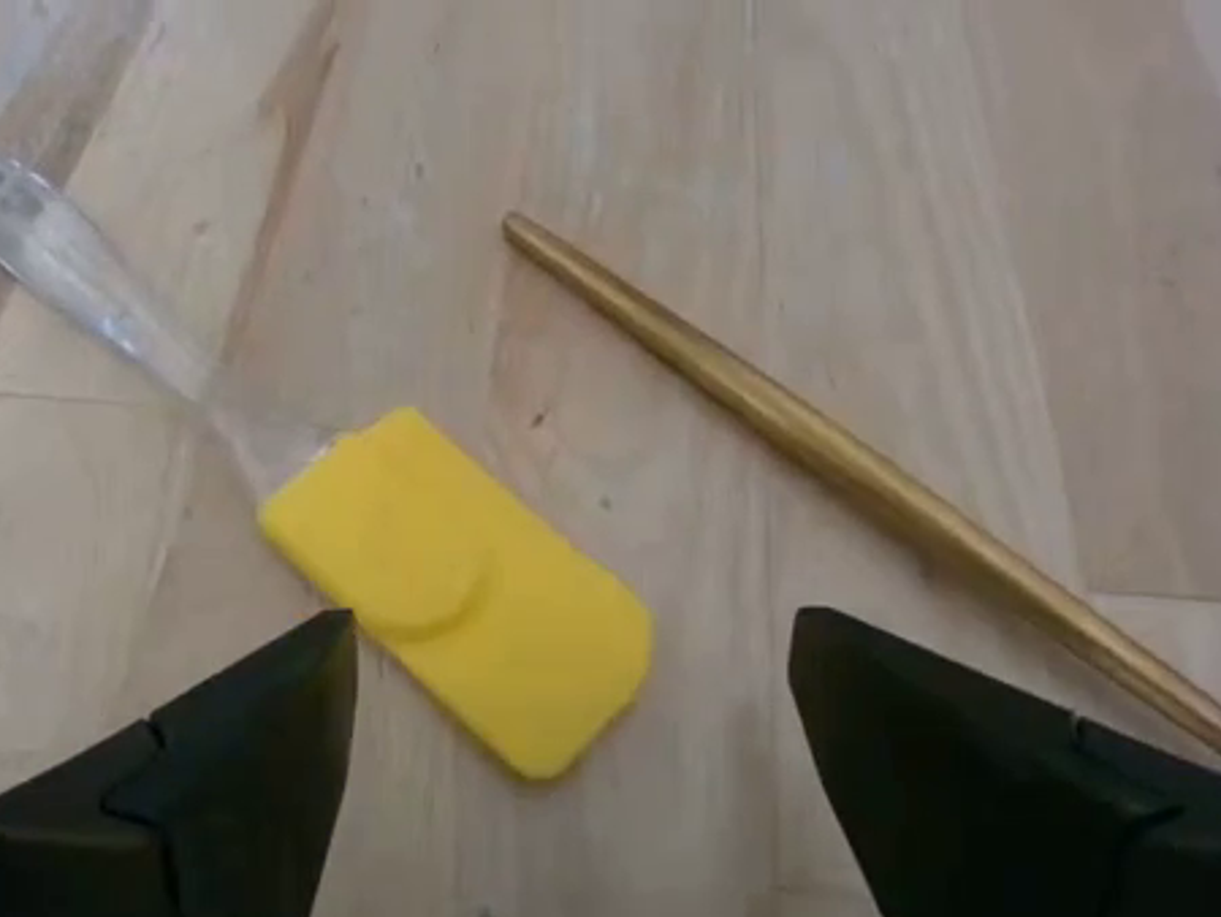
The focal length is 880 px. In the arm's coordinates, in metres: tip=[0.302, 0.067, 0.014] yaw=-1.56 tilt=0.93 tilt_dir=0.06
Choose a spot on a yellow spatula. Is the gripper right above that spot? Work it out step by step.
Yellow spatula: at (462, 625)
Going straight down, the gripper lands at: (570, 681)
Offset right in the picture: about -0.015 m
Offset up in the picture: about 0.009 m
Picture right, in the arm's axes = (cos(yaw), sin(yaw)) = (cos(-1.56), sin(-1.56)) = (0.011, -1.000)
Picture up, in the arm's axes = (-sin(yaw), cos(yaw)) = (1.000, 0.011)
Move = offset right * picture right + offset up * picture up = -0.015 * (0.011, -1.000) + 0.009 * (1.000, 0.011) = (0.009, 0.015) m
Goal = tip + move = (0.302, 0.067) + (0.009, 0.015) = (0.311, 0.082) m
Distance to move = sqrt(0.009^2 + 0.015^2) = 0.017 m
Lined up (within 0.02 m)? 0.017 < 0.02, so yes
